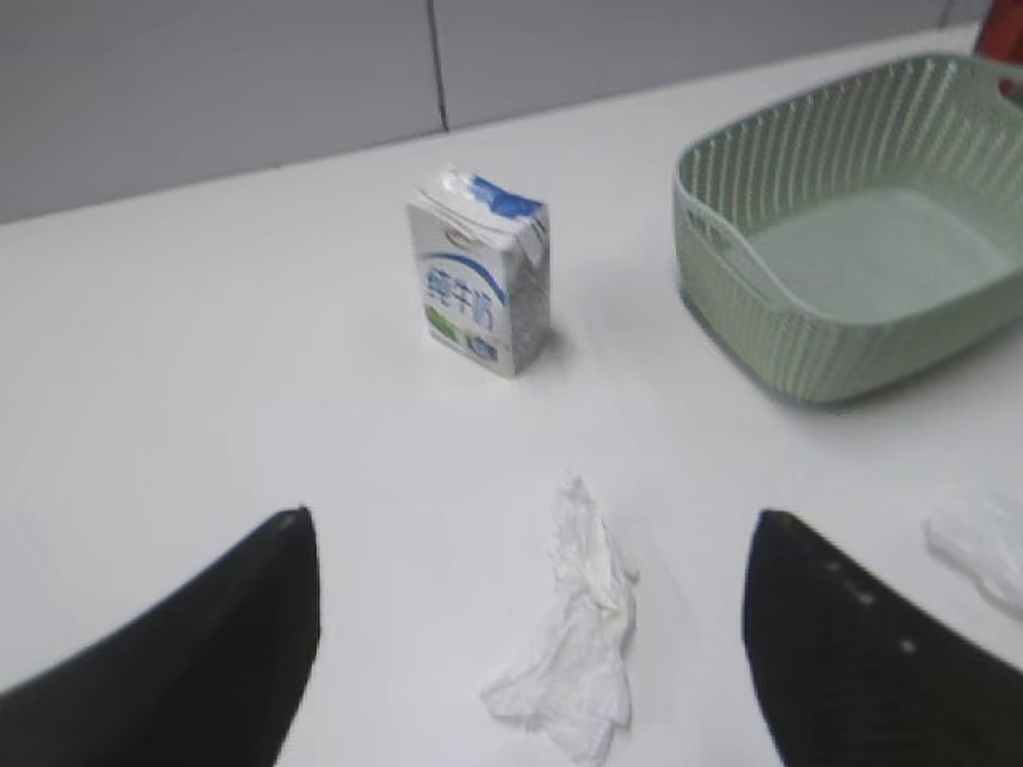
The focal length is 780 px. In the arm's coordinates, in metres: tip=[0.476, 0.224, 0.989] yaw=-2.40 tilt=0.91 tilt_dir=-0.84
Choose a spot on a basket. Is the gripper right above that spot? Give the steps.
Basket: pixel (800, 342)
Going straight down, the gripper lands at: (513, 737)
Error right in the image ≈ 0.119 m
Error up in the image ≈ 0.145 m
Image right, in the arm's axes = (cos(yaw), sin(yaw)) = (cos(-2.40), sin(-2.40)) = (-0.737, -0.675)
Image up, in the arm's axes = (-sin(yaw), cos(yaw)) = (0.675, -0.737)
Move = error right × image right + error up × image up = 0.119 × (-0.737, -0.675) + 0.145 × (0.675, -0.737) = (0.010, -0.187) m
New position = tip + move = (0.476, 0.224) + (0.010, -0.187) = (0.486, 0.037) m
Length of the move = √(0.010² + (-0.187)²) = 0.187 m
Lined up (within 0.02 m)? 0.187 ≥ 0.02, so no
